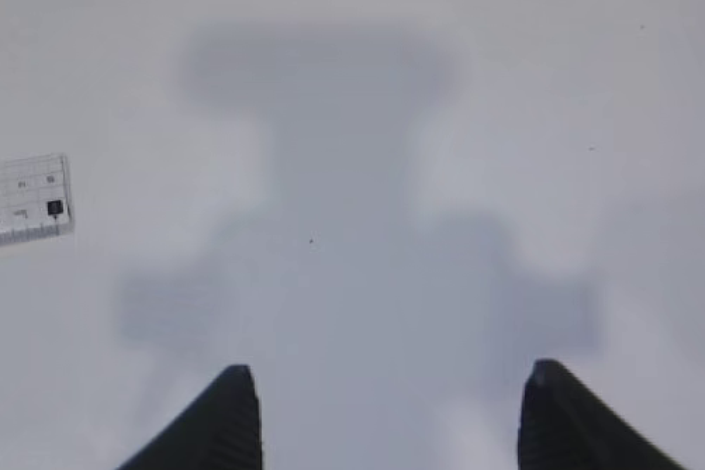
In the photo, the ruler at (2,203) is found to the left of the gripper.
Along where the gripper points, the separation between its tips and the ruler at (2,203) is 0.137 meters.
